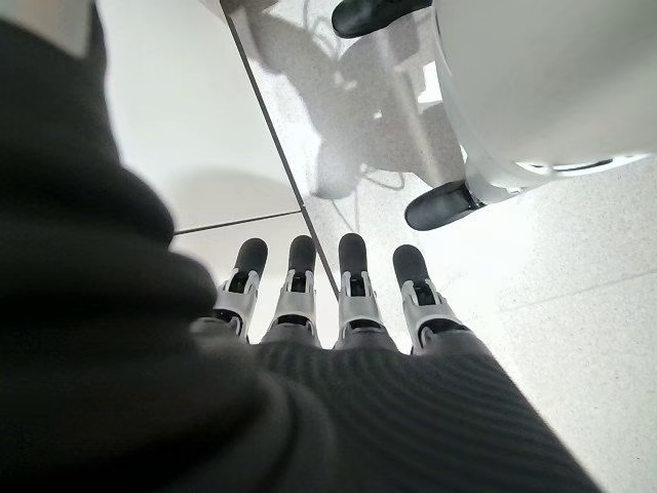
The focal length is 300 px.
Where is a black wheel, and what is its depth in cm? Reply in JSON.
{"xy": [448, 202], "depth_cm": 50.2}
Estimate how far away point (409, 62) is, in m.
0.527
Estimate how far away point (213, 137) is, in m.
0.378
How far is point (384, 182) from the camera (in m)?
0.566
